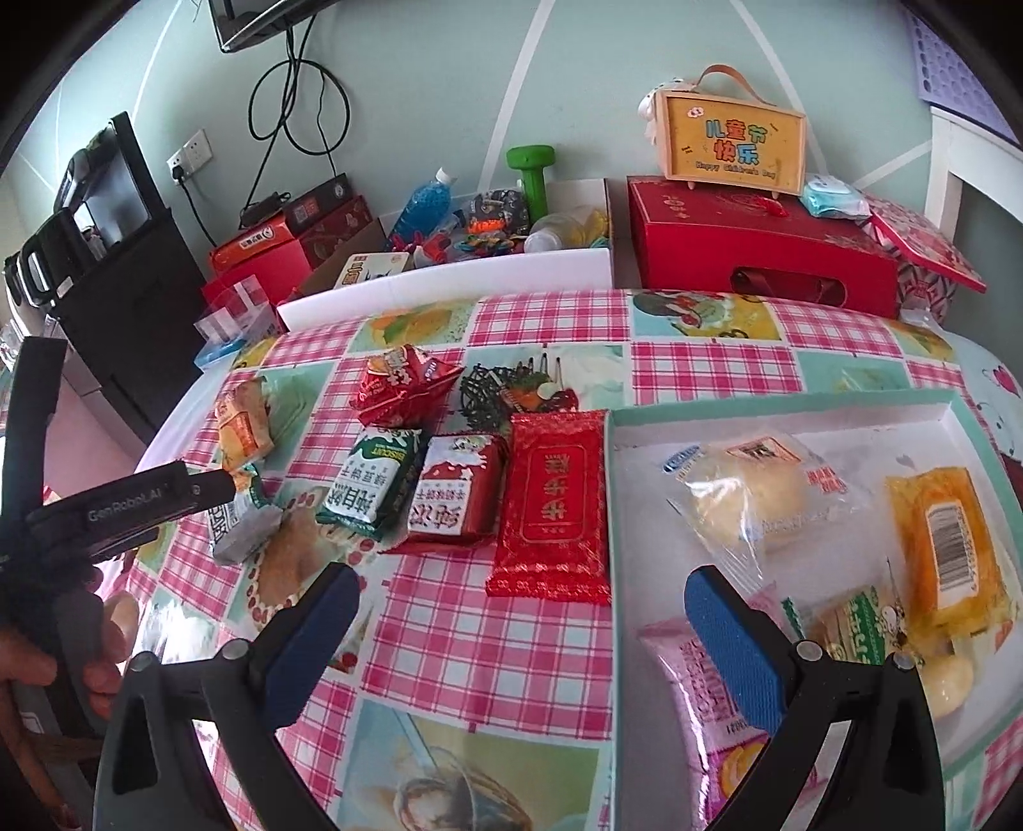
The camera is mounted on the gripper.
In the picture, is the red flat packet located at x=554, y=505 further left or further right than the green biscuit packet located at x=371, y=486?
Right

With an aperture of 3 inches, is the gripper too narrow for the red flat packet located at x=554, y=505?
No

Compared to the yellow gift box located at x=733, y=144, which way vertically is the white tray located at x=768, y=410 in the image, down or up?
Down

